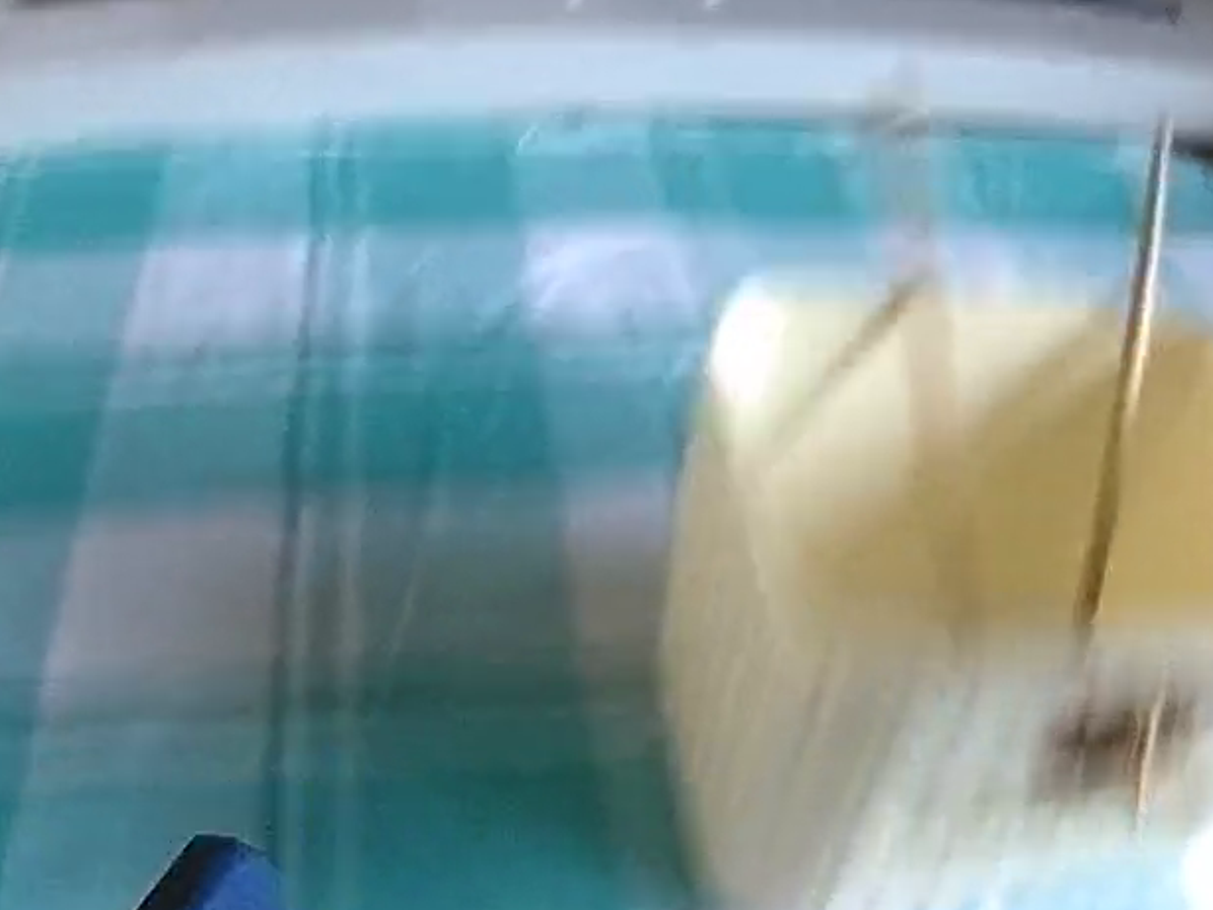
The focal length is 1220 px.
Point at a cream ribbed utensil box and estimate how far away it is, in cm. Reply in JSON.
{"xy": [896, 713], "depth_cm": 24.6}
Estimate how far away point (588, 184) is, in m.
0.590
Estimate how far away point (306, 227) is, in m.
0.532
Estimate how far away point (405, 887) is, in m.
0.316
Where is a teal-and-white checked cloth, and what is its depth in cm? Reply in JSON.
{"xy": [131, 508], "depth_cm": 39.5}
